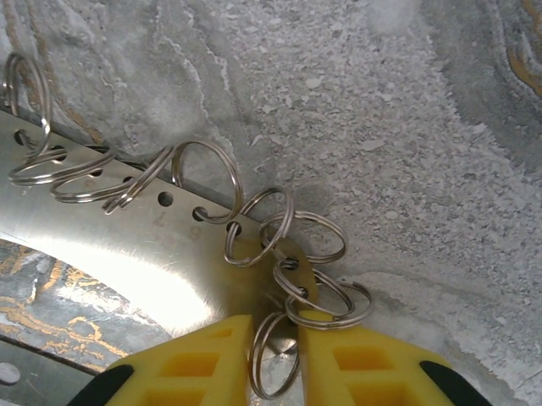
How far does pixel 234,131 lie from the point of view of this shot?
3.5 in
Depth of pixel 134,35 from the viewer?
3.3 in
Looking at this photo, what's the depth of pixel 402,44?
3.4 in
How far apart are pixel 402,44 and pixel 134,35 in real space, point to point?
2.7 in
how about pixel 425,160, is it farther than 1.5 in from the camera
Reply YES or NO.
YES
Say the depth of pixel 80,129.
3.5 in
